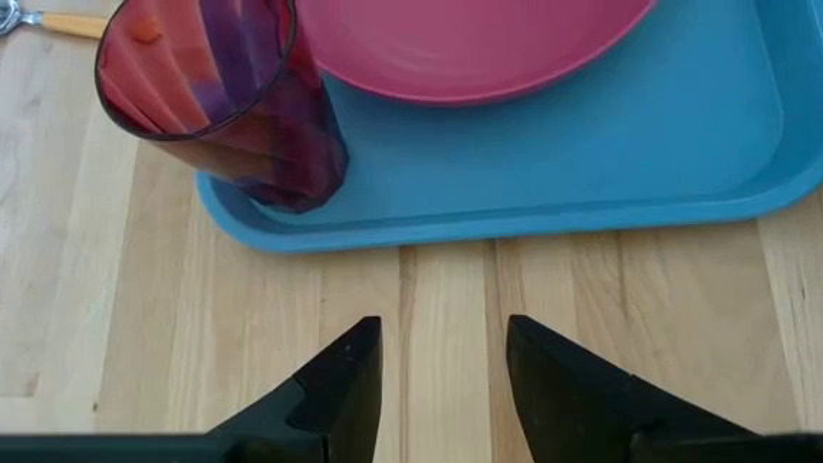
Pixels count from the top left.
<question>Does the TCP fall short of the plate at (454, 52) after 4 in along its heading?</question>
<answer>yes</answer>
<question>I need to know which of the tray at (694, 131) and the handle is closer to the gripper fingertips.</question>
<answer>tray</answer>
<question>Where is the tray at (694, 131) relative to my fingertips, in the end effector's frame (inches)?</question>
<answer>5.9 right / 1.5 up / 6.7 forward</answer>
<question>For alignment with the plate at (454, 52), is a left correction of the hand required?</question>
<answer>no</answer>
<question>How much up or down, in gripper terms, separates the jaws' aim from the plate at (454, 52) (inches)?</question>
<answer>3.2 up</answer>
